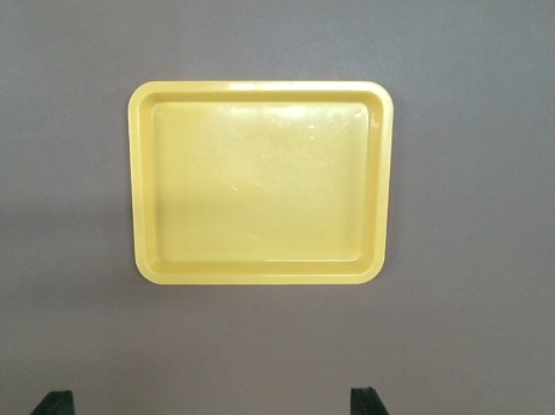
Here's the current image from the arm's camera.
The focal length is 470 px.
is the yellow tray @ (x=262, y=183) further away than 150 cm from cam no
How much distance separates the camera from the spot at (x=366, y=53)? 61.3 cm
distance camera the spot at (x=285, y=332) 67.1 cm
